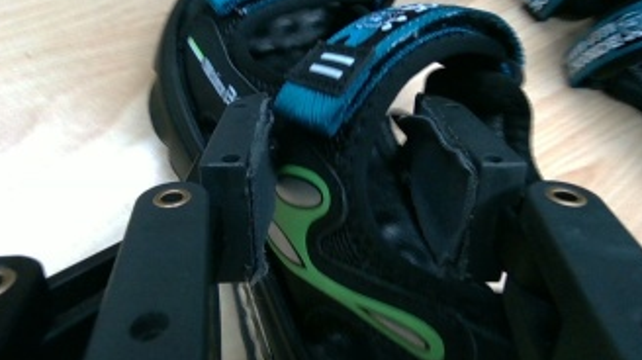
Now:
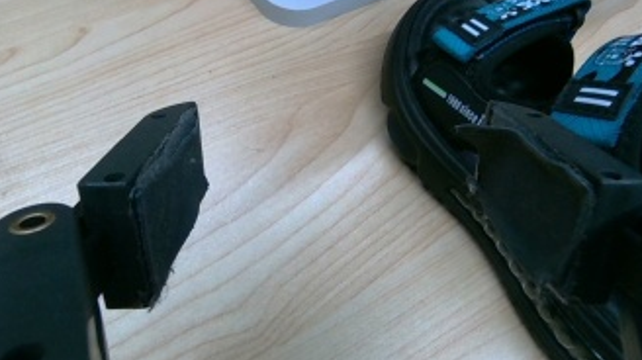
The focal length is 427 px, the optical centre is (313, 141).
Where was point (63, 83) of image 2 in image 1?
out of view
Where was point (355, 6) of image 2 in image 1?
out of view
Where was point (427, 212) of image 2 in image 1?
hidden
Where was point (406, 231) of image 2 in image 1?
hidden
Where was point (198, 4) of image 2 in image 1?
out of view
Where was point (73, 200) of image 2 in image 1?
out of view
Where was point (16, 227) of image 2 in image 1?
on the gripper
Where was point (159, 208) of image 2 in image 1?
on the gripper
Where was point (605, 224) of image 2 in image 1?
on the gripper
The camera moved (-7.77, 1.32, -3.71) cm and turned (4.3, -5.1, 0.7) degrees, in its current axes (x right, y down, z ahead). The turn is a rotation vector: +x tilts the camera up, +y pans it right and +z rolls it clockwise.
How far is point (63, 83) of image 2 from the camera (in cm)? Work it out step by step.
Same point in image 1: out of view, so can't triangulate
Depth ≈ 20.0 cm
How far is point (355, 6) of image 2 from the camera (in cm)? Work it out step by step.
Same point in image 1: out of view, so can't triangulate
Depth ≈ 24.9 cm
